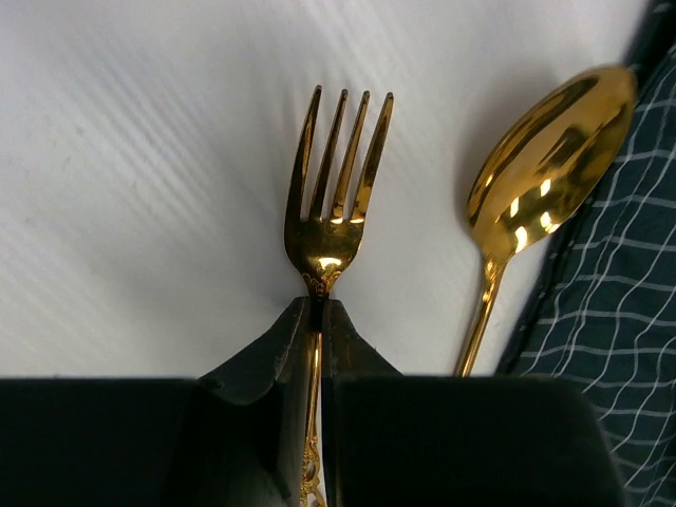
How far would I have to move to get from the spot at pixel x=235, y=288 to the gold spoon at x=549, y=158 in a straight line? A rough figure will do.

Around 11 centimeters, point to point.

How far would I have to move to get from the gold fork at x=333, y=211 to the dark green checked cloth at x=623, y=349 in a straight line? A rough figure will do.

Around 14 centimeters, point to point.

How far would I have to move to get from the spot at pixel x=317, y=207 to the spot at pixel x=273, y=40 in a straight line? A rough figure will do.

Around 5 centimeters, point to point.

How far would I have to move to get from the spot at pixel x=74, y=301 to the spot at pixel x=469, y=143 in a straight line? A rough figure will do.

Around 14 centimeters, point to point.

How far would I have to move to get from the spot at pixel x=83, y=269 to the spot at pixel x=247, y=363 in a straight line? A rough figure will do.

Around 8 centimeters, point to point.

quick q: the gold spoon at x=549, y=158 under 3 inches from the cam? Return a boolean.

False

